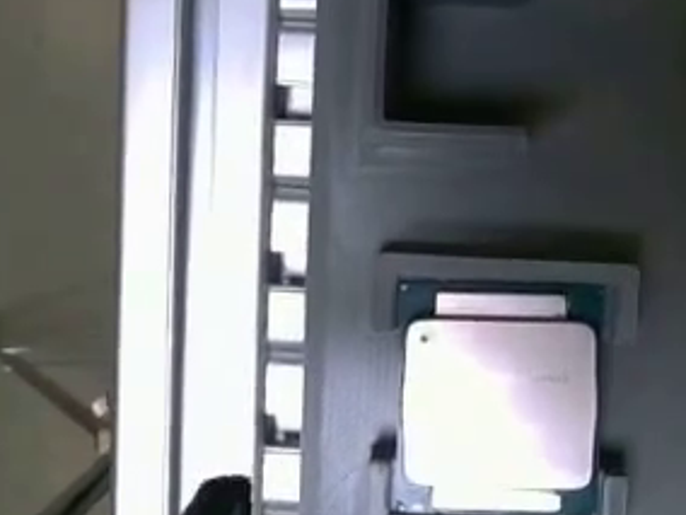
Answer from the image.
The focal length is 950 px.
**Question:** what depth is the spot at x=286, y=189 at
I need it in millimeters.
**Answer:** 227

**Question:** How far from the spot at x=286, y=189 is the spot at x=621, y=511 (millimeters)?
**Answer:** 105

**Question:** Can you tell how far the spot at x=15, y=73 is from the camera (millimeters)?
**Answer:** 1046

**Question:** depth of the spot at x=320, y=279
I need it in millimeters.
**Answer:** 222

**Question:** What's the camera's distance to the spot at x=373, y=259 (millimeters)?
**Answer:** 219

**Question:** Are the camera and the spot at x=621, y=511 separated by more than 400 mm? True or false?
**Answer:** False.

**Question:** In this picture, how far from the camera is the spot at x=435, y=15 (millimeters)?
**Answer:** 211

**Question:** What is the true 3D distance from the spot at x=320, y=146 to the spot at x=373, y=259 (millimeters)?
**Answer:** 29

